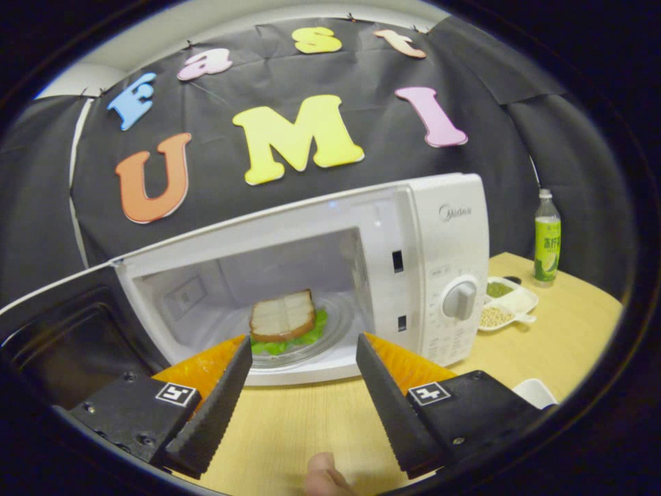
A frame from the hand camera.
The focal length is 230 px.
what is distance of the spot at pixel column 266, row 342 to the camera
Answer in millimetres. Around 320 mm
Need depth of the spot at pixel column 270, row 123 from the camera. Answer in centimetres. Around 54.6 cm
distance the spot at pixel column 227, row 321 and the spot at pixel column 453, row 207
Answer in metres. Around 0.417 m
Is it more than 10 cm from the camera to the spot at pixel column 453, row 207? Yes
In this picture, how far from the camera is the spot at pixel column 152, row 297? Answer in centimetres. Around 20.8 cm
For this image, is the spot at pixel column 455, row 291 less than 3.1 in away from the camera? No
